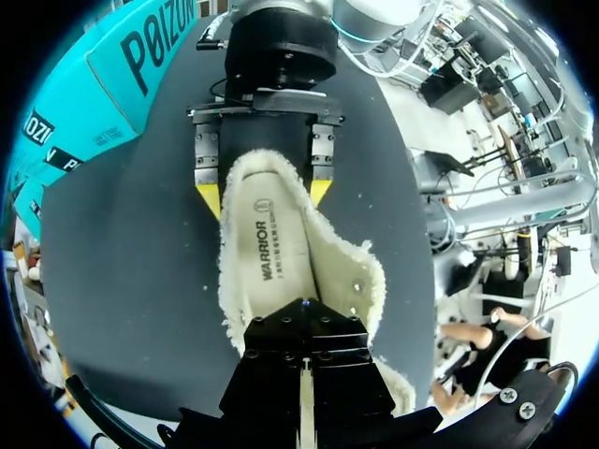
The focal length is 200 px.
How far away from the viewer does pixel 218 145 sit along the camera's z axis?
0.461 feet

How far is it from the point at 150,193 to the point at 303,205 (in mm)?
164

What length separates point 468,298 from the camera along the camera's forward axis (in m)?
1.34

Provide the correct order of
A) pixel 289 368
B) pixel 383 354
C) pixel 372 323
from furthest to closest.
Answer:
pixel 383 354 → pixel 372 323 → pixel 289 368

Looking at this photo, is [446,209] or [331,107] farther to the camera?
[446,209]

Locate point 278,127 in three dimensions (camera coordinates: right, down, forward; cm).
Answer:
(-3.1, -12.0, 20.9)

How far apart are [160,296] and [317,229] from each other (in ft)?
0.56

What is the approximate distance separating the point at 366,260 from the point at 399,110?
5.934ft

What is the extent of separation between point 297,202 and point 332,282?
0.241ft

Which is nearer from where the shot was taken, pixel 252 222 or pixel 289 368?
pixel 289 368

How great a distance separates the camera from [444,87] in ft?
3.79

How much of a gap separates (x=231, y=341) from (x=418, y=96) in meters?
2.39

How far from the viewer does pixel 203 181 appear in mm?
141

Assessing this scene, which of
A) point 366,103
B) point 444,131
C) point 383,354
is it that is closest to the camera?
point 383,354

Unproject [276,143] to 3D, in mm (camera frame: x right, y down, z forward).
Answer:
(-32, -97, 207)

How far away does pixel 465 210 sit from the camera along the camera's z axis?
71.4cm

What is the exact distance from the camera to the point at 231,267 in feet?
0.44

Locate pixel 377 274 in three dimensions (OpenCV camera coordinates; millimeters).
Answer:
(40, 25, 103)

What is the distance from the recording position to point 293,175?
0.17 m

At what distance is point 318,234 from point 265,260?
5.4 centimetres

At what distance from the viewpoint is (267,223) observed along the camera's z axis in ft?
0.55

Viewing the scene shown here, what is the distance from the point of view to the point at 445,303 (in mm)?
1222

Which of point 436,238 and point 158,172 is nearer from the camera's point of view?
point 158,172
